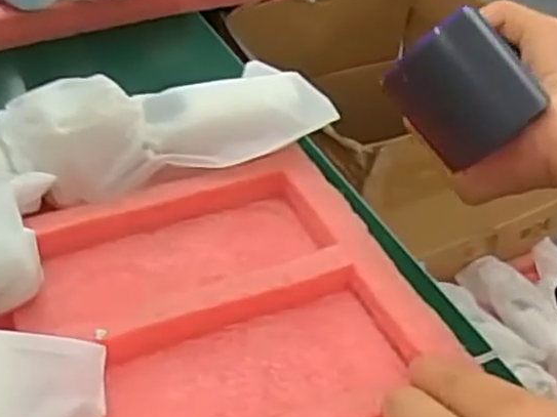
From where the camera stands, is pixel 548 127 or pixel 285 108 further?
pixel 285 108

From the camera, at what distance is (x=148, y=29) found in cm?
63.8

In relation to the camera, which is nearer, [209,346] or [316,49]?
[209,346]

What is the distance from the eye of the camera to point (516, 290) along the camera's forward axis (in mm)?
1069

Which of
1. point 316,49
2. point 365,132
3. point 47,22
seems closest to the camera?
point 47,22

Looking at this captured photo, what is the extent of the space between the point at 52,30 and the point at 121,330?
0.360 meters

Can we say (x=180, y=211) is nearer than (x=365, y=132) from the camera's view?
Yes

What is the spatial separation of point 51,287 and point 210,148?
0.112 m

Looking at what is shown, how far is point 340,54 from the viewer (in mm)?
1419

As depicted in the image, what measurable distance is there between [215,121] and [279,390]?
0.160 metres

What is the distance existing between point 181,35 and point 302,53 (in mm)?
758

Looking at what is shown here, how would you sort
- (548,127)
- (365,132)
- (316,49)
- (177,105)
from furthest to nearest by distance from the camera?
(365,132), (316,49), (177,105), (548,127)

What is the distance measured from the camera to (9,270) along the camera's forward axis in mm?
313

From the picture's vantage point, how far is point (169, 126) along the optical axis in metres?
0.408

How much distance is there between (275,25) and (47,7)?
76.3 cm

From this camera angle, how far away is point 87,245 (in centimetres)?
38.9

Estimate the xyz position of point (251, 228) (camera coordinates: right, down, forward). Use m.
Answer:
(-0.015, 0.011, 0.405)

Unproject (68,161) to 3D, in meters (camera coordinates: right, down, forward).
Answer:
(-0.111, -0.025, 0.387)

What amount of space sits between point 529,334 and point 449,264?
0.476 feet

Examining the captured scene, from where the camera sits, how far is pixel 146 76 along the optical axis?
2.105 feet

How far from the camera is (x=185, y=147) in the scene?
40.7cm

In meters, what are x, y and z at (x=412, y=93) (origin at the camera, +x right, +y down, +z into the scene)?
(0.059, -0.050, 0.319)

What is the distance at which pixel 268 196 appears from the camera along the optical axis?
418 mm
